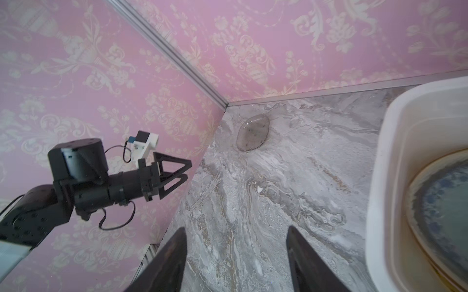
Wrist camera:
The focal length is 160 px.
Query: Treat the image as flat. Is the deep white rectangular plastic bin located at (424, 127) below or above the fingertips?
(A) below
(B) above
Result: (B)
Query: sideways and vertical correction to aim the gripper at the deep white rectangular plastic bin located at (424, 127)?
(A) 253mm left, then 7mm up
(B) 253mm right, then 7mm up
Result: (B)
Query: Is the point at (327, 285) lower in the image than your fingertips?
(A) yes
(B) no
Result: (A)
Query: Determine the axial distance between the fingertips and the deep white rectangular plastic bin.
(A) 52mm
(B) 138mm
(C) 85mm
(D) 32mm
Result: (B)
